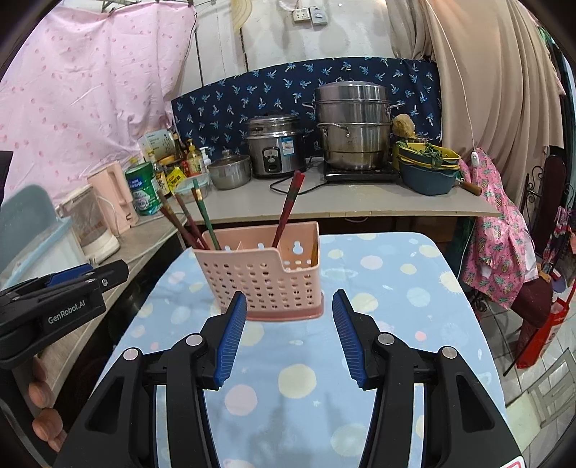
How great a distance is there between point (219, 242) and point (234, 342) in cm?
29.6

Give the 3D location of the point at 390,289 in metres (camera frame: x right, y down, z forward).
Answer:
(0.186, 0.088, 0.378)

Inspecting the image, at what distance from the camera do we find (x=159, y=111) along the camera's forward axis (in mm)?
902

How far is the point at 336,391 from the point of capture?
9.48 inches

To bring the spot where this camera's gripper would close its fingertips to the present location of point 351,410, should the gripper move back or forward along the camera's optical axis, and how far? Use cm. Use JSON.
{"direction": "forward", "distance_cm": 8.5}

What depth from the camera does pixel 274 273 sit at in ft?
1.009

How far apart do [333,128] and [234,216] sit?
0.441m

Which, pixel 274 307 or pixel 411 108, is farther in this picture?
pixel 411 108

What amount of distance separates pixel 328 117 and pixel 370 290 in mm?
601

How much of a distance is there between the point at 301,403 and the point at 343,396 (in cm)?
5.5

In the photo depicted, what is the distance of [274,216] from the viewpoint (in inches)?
24.81

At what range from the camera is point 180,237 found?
710 mm

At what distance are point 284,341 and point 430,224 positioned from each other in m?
0.670

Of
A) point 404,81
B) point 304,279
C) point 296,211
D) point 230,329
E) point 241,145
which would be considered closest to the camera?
point 230,329

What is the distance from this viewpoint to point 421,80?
71.4 cm

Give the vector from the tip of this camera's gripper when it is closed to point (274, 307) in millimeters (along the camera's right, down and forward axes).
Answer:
(-25, 70, 221)

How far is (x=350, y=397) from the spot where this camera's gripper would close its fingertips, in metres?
0.208

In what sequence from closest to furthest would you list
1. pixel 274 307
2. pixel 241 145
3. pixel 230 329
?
pixel 230 329 < pixel 274 307 < pixel 241 145

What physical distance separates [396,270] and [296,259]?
21.3cm

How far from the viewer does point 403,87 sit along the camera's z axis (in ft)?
2.580

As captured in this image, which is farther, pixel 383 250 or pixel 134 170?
pixel 134 170

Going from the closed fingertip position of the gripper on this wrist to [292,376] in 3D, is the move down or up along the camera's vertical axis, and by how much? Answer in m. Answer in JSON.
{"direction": "down", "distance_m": 0.151}

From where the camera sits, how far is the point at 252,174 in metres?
0.940

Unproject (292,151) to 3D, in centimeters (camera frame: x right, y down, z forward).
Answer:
(1.2, -36.4, 84.8)

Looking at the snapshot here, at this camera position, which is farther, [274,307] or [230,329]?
[274,307]

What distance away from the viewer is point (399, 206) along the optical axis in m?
0.586

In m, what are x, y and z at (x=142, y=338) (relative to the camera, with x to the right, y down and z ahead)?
(-0.290, 0.192, 0.340)
